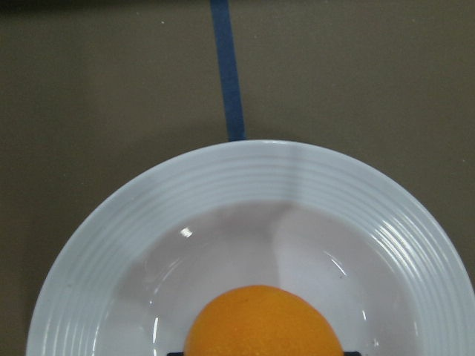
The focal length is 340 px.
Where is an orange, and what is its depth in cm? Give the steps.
Pixel: (253, 320)
Edge pixels: (195, 320), (326, 320)
Size in the image = 326 - 195 = 131 px
Real size ≈ 5.4 cm
Distance from the camera = focal length × real size / size in the image = 340 × 5.4 / 131 = 14.0 cm
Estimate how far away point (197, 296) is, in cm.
18.0
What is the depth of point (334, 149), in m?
0.197
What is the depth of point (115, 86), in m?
0.187
